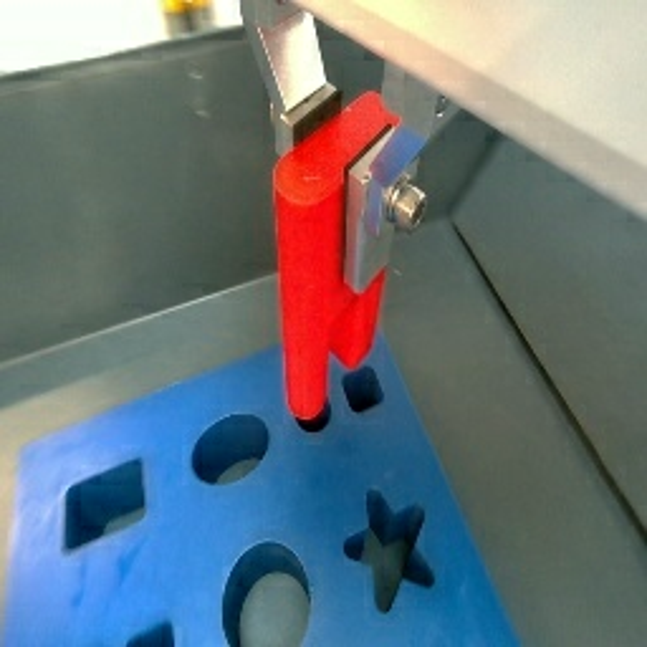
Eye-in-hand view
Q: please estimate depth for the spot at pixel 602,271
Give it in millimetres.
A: 280
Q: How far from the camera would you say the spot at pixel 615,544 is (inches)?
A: 10
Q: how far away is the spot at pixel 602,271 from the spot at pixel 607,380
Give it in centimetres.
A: 6
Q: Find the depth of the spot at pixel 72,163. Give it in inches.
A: 11
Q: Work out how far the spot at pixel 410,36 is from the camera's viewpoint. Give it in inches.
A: 3
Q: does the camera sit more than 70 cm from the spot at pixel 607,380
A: no
